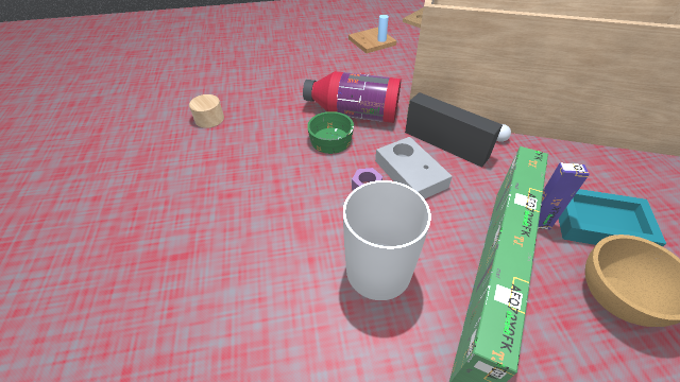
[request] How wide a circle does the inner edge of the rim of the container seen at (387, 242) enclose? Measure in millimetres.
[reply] 67
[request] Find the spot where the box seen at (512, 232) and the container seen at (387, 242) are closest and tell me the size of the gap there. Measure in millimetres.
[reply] 54
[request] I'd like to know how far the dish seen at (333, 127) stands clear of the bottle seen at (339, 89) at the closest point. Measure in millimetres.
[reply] 6
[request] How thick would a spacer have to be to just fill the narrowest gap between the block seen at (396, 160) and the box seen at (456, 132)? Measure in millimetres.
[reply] 25
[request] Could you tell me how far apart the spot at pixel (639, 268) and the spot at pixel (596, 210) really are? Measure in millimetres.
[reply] 76
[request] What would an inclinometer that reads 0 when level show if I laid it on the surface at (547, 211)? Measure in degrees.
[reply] 90
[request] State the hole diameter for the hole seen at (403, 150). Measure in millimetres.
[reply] 26
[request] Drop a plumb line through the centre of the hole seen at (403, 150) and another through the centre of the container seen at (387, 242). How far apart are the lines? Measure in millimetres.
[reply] 163
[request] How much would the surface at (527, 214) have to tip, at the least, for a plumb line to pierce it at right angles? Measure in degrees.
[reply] 0
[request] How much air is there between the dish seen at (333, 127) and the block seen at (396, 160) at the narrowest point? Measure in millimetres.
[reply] 42
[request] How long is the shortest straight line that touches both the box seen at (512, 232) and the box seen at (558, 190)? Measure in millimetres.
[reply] 8
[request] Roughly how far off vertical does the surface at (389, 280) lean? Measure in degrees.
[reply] 2
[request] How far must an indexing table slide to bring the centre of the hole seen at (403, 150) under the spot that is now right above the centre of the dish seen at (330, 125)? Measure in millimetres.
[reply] 102
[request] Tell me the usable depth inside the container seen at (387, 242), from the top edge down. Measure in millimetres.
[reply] 90
